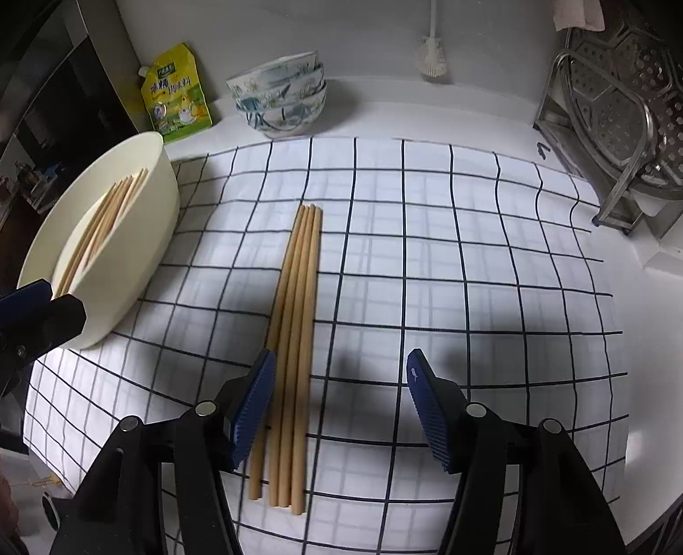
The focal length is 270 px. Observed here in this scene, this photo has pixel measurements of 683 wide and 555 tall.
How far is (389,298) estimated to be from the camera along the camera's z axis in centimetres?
19.2

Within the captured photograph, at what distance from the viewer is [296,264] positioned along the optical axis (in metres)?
0.21

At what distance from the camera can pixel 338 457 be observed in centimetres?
14.1

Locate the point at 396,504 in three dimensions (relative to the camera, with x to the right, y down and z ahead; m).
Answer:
(0.034, 0.137, 0.121)

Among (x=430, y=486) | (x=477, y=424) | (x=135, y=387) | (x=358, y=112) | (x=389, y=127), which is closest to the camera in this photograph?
(x=477, y=424)

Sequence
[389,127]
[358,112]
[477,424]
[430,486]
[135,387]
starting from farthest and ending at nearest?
1. [358,112]
2. [389,127]
3. [135,387]
4. [430,486]
5. [477,424]

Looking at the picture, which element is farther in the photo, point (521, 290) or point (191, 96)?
point (191, 96)

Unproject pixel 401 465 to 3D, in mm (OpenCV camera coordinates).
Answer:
(37, 113, 134)

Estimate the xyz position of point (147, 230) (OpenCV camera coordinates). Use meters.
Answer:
(-0.168, -0.043, 0.192)

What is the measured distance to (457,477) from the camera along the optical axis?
0.12 meters

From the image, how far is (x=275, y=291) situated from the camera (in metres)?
0.20

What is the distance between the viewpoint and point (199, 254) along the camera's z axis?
230mm

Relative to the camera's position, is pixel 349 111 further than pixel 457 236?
Yes

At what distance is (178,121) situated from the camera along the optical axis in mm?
354

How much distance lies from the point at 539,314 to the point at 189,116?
0.54 m

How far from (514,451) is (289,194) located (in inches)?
10.20

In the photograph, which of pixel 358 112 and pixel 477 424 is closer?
pixel 477 424

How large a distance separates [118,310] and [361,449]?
23.1cm

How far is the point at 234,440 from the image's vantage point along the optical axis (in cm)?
6.4

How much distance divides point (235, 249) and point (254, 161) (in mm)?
113

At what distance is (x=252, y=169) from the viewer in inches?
10.67

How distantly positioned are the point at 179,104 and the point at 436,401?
0.52 metres

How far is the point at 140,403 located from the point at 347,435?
170mm
